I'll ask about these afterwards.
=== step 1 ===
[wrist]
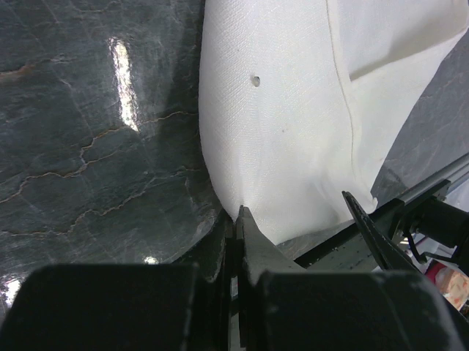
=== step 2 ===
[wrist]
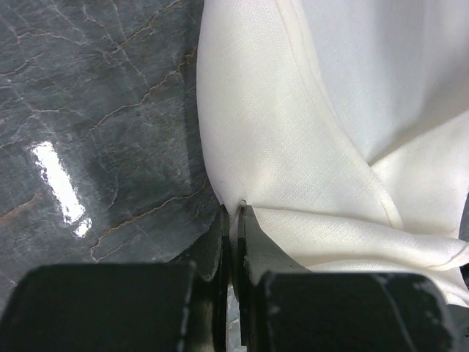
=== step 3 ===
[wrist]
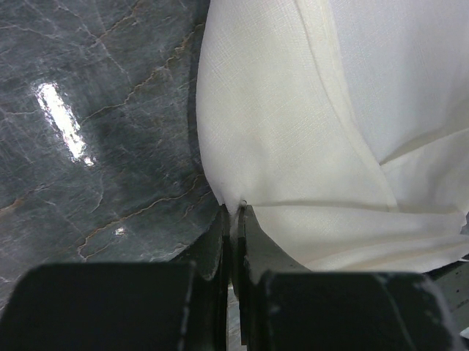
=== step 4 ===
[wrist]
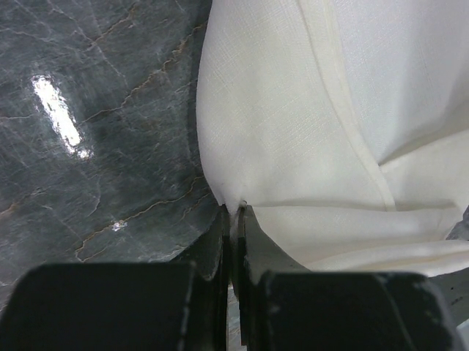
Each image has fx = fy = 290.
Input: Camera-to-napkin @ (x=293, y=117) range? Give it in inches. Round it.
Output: 6 inches
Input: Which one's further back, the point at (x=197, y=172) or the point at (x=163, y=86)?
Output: The point at (x=197, y=172)
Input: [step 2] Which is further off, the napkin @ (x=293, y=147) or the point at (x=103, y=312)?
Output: The napkin @ (x=293, y=147)
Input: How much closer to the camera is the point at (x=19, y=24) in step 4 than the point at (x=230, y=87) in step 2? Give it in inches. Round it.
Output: 2 inches
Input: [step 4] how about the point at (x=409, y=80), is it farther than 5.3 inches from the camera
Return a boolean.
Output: True
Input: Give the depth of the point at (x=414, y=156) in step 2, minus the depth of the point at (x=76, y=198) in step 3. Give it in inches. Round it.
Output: 3 inches
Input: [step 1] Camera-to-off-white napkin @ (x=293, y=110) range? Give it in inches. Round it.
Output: 7 inches
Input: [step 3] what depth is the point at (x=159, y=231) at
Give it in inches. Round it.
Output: 6 inches
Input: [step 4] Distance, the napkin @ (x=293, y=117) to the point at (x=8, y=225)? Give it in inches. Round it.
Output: 6 inches
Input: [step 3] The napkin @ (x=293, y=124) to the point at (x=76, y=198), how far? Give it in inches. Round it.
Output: 5 inches
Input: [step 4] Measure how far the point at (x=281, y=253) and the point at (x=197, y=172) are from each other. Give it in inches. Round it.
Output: 3 inches
